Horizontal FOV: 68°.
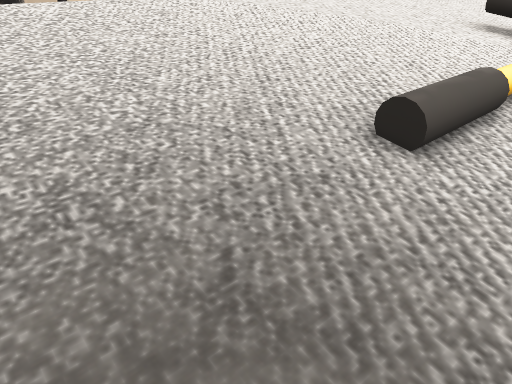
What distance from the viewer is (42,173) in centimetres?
19.3

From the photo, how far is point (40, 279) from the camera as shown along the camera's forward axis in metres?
0.141

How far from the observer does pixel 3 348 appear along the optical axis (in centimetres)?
11.9

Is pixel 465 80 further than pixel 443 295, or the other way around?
pixel 465 80

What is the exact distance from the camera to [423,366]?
0.128 meters

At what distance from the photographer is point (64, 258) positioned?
0.150 metres

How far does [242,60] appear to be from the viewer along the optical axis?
363mm

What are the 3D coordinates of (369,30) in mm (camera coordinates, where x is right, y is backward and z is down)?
(152, -512, -216)

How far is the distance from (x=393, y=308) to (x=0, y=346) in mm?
135

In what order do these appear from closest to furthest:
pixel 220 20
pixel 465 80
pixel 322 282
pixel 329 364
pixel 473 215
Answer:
1. pixel 329 364
2. pixel 322 282
3. pixel 473 215
4. pixel 465 80
5. pixel 220 20

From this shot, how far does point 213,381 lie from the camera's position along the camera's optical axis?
117mm

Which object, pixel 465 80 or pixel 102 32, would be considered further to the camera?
pixel 102 32

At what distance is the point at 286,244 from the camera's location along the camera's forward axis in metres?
0.169

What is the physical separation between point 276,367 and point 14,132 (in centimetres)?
19.8

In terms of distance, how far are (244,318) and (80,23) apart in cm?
39.9

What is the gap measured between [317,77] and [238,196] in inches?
7.72

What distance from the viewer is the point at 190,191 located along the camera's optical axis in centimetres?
19.3

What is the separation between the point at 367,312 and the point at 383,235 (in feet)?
0.156

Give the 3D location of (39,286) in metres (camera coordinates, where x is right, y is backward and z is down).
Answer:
(-0.079, -0.139, 0.034)

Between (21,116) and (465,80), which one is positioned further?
(465,80)

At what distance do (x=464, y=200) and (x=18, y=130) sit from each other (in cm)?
25.7

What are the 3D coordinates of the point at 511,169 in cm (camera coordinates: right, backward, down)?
(16.2, -24.3, -1.4)

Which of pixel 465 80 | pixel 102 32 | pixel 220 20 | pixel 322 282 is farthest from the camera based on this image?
pixel 220 20
